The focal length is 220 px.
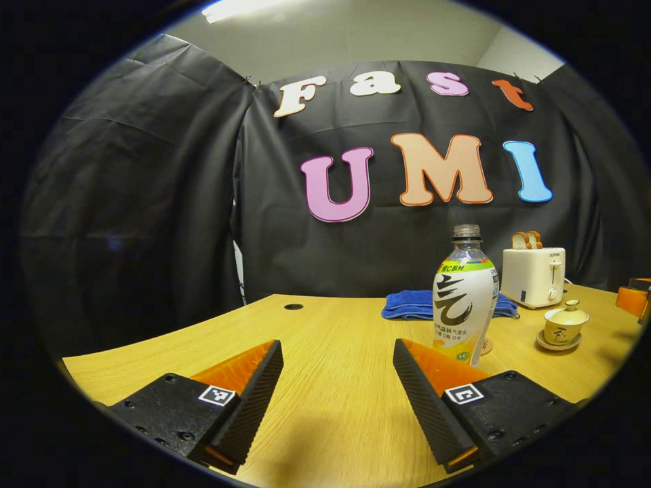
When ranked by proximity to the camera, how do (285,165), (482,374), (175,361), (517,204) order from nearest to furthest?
1. (482,374)
2. (175,361)
3. (517,204)
4. (285,165)

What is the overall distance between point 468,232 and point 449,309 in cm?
8.7

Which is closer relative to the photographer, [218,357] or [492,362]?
[492,362]

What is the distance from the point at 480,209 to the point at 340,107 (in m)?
0.75

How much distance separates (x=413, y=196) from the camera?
68.0 cm

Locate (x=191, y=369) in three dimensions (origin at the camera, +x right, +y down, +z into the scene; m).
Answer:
(-0.195, 0.199, 0.215)

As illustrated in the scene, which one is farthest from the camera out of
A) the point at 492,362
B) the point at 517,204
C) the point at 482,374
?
the point at 517,204

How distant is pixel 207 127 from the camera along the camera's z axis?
0.67m

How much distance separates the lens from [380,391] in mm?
186

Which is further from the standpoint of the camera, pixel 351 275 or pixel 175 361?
pixel 351 275

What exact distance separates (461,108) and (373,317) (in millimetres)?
982

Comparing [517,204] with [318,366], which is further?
[517,204]

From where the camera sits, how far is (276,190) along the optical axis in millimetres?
812

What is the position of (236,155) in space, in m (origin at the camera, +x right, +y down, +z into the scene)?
(-0.374, -0.415, 0.778)

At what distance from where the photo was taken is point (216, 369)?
92mm

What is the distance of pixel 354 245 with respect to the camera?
2.479 feet

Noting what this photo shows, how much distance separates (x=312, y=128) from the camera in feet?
2.68

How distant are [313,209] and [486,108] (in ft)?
3.13

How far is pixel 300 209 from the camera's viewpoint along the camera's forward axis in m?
0.82

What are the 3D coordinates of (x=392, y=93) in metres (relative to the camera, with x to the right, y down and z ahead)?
(0.287, -0.781, 0.722)

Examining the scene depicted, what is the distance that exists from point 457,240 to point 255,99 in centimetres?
113.6

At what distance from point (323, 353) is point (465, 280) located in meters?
0.25

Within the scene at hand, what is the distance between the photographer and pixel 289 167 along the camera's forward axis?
2.706 feet
